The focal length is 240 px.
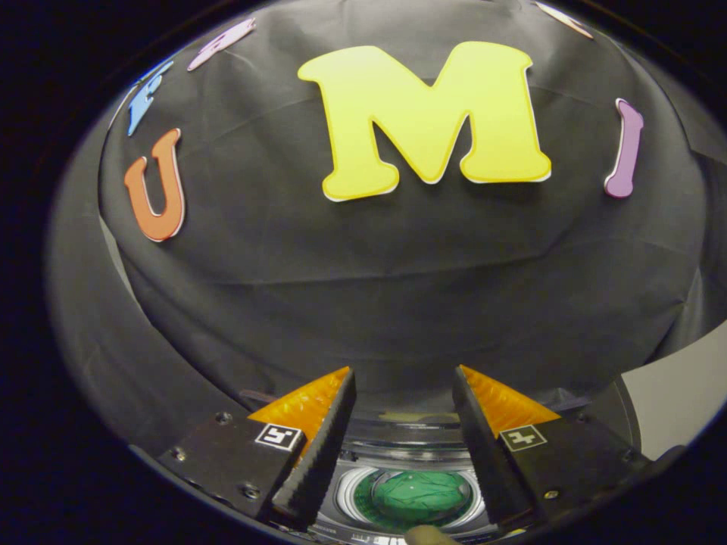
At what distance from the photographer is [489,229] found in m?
0.367

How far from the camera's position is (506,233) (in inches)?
14.38

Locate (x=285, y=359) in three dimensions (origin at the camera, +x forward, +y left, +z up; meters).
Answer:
(0.605, 0.222, -0.265)

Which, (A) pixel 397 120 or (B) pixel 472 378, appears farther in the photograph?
(A) pixel 397 120

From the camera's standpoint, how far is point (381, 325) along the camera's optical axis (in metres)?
0.500

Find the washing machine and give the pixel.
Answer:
[411,455]

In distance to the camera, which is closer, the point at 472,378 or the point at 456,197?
the point at 472,378

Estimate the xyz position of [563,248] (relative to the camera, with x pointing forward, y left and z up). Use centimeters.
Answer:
(35.5, -38.5, 5.7)

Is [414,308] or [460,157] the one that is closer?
[460,157]

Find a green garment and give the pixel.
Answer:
(422, 496)

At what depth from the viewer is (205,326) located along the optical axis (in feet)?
2.086

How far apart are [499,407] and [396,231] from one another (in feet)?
1.133

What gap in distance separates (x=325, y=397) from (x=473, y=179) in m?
0.369

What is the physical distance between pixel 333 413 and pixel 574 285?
54.6cm

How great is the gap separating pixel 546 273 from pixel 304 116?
558 millimetres

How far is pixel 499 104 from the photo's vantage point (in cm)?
23.7

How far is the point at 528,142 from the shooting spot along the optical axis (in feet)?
0.863

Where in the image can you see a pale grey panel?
(684, 386)

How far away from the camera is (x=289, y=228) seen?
422 mm

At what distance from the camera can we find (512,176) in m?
0.303
